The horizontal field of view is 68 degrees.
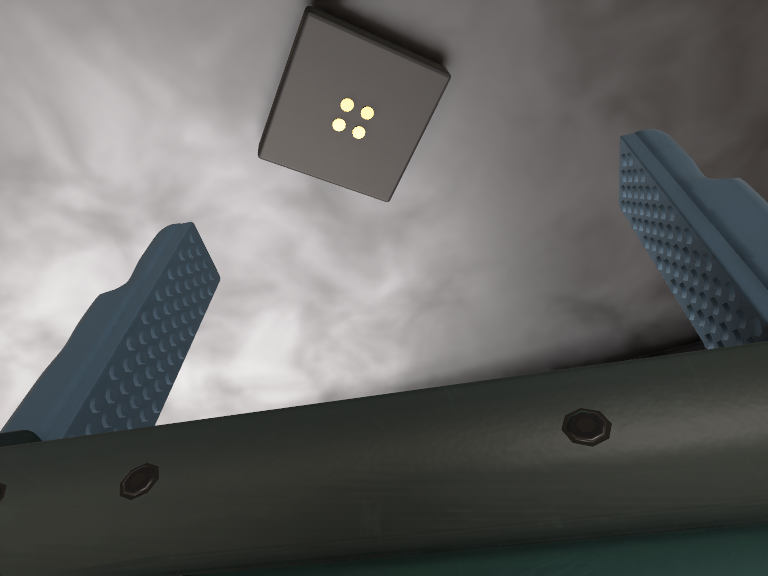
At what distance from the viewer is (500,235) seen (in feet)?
1.090

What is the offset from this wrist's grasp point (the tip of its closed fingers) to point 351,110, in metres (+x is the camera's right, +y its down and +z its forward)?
(-0.019, -0.062, 0.111)

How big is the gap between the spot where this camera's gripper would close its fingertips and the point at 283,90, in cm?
13.1

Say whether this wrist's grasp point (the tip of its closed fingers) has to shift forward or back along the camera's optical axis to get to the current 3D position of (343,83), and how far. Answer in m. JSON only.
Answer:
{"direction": "forward", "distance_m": 0.103}

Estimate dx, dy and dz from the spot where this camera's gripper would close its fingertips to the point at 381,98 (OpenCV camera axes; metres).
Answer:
(-0.006, -0.067, 0.109)

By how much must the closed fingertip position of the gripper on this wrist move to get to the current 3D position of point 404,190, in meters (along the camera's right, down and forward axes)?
(0.006, -0.032, 0.155)

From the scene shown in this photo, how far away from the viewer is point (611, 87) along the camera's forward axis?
0.942ft

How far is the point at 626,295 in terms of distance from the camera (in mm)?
374

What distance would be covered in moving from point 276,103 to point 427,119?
7.0 cm

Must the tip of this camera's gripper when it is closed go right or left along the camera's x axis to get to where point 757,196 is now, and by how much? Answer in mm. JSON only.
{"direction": "right", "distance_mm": 63}

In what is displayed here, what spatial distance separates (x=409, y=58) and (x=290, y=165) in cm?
7.4

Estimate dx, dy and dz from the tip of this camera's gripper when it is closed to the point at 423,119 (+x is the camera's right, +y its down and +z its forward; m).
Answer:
(0.014, -0.060, 0.118)

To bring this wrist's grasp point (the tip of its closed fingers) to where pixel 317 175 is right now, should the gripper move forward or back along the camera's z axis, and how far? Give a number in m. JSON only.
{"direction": "forward", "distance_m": 0.128}

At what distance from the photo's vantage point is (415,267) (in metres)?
0.338

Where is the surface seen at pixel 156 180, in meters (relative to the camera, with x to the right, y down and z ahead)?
(-0.113, -0.054, 0.284)

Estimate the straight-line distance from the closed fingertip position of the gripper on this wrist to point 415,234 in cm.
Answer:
17.3

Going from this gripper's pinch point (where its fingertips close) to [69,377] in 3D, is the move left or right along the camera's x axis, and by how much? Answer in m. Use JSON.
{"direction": "left", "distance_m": 0.064}

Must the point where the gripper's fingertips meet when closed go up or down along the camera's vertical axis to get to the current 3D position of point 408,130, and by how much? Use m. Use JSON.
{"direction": "up", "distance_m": 0.055}

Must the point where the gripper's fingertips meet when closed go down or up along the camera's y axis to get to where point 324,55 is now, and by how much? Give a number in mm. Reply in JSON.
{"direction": "up", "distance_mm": 80}

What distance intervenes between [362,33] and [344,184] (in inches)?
2.77
